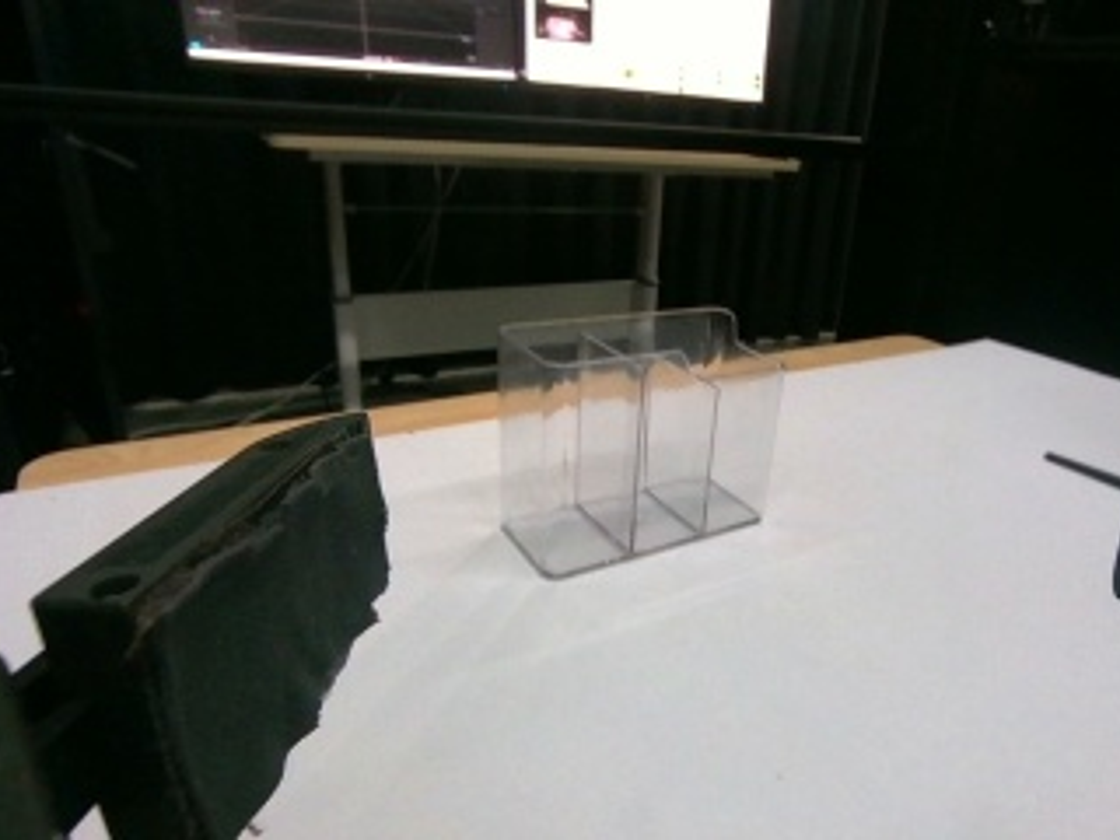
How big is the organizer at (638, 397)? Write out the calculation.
Physical span ≈ 13.3 cm
Edge pixels: (502, 442), (771, 442)
Span in pixels = 771 − 502 = 269 px
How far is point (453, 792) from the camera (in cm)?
23.3
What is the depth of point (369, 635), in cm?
29.6
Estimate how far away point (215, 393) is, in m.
2.028
